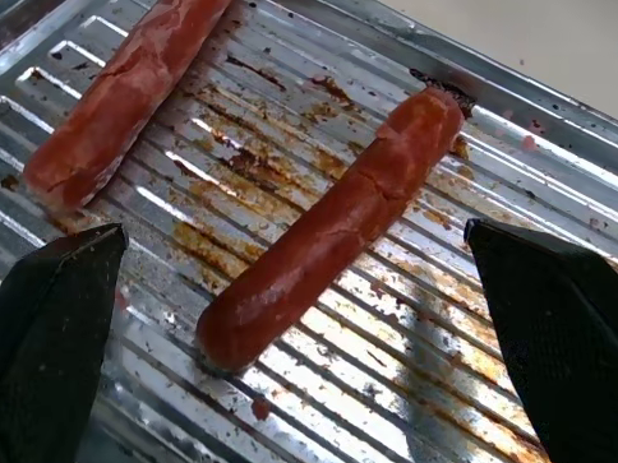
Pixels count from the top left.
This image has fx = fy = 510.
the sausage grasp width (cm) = 1.5
